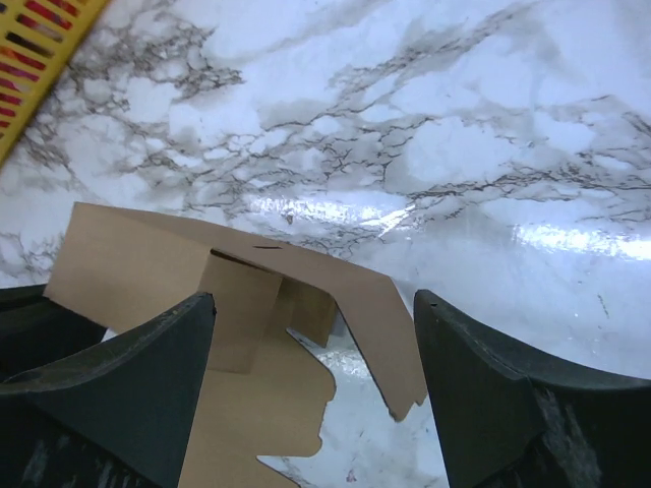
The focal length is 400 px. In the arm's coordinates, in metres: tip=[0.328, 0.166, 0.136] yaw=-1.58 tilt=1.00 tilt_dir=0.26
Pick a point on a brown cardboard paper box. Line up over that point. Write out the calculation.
Brown cardboard paper box: pixel (127, 264)
Spot straight below the gripper: (350, 293)
Offset right in the picture: about -0.115 m
Offset up in the picture: about 0.016 m
Picture right, in the arm's axes = (cos(yaw), sin(yaw)) = (cos(-1.58), sin(-1.58)) = (-0.009, -1.000)
Picture up, in the arm's axes = (-sin(yaw), cos(yaw)) = (1.000, -0.009)
Move = offset right * picture right + offset up * picture up = -0.115 * (-0.009, -1.000) + 0.016 * (1.000, -0.009) = (0.017, 0.115) m
Target = tip + move = (0.328, 0.166) + (0.017, 0.115) = (0.345, 0.281) m
Distance to move = sqrt(0.017^2 + 0.115^2) = 0.116 m
Lined up already (within 0.02 m)? 0.116 >= 0.02, so no
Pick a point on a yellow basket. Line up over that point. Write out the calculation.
Yellow basket: pixel (44, 31)
Spot straight below the gripper: (350, 293)
Offset right in the picture: about -0.295 m
Offset up in the picture: about 0.228 m
Picture right, in the arm's axes = (cos(yaw), sin(yaw)) = (cos(-1.58), sin(-1.58)) = (-0.009, -1.000)
Picture up, in the arm's axes = (-sin(yaw), cos(yaw)) = (1.000, -0.009)
Move = offset right * picture right + offset up * picture up = -0.295 * (-0.009, -1.000) + 0.228 * (1.000, -0.009) = (0.231, 0.293) m
Target = tip + move = (0.328, 0.166) + (0.231, 0.293) = (0.559, 0.459) m
Distance to move = sqrt(0.231^2 + 0.293^2) = 0.373 m
Lined up already (within 0.02 m)? 0.373 >= 0.02, so no
